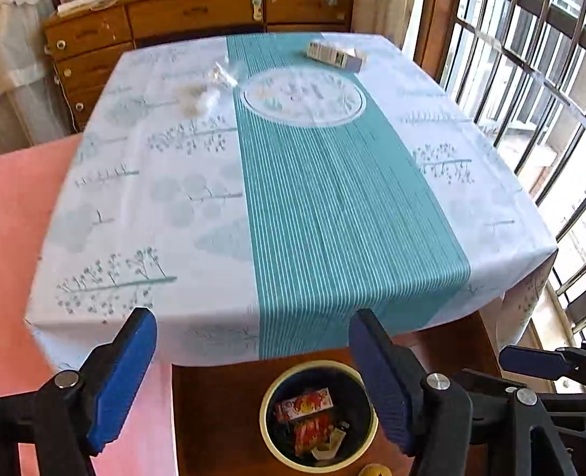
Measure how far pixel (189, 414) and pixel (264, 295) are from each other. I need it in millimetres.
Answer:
682 millimetres
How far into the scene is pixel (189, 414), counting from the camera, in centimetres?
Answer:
77.0 centimetres
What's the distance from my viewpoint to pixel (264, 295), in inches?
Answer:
11.5 inches
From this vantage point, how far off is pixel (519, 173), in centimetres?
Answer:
79.3 centimetres
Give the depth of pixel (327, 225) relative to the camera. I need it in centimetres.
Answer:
34.6 centimetres
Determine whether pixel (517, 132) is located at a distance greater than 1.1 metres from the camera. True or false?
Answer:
false
